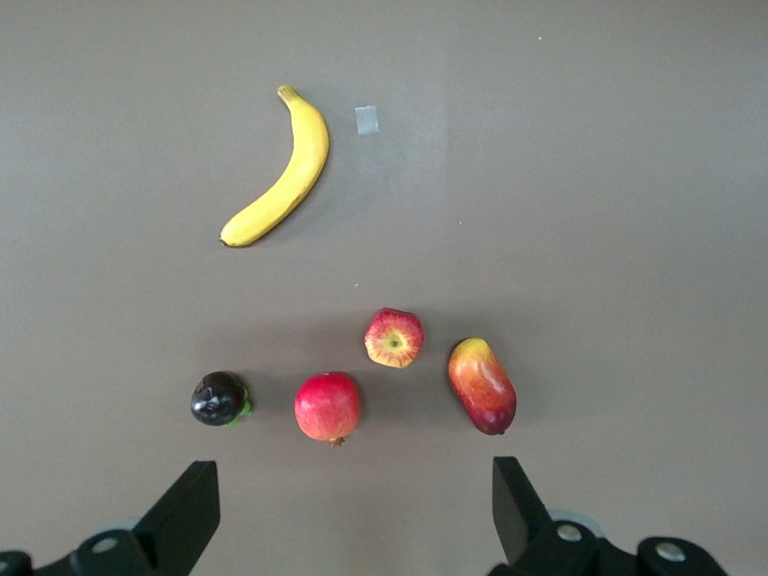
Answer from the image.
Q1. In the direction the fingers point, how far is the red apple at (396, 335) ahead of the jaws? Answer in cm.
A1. 35.0cm

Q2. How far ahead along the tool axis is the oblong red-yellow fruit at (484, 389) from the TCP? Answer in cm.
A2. 36.1cm

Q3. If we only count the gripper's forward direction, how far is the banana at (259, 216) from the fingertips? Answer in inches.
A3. 14.3in

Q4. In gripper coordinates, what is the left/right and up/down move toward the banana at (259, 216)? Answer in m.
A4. 0.133m left / 0.116m up

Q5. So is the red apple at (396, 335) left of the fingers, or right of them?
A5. right

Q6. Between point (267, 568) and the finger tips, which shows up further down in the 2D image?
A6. point (267, 568)

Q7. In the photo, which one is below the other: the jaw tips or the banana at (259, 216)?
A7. the jaw tips

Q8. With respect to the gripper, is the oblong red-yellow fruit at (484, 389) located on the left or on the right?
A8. right

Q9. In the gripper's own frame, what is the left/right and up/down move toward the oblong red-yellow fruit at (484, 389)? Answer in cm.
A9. 12.0cm right / 7.9cm down

